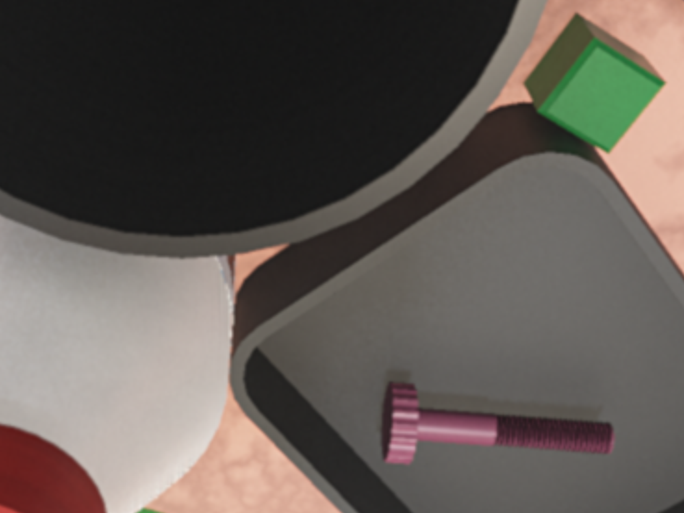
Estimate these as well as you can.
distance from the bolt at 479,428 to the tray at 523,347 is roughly 23 mm
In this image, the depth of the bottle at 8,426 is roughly 133 mm.
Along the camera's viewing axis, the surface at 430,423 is 280 mm out.
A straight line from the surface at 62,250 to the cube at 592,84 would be 127 mm long.
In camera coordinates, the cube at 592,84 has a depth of 236 mm.
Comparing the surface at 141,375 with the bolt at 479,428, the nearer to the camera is the surface at 141,375.
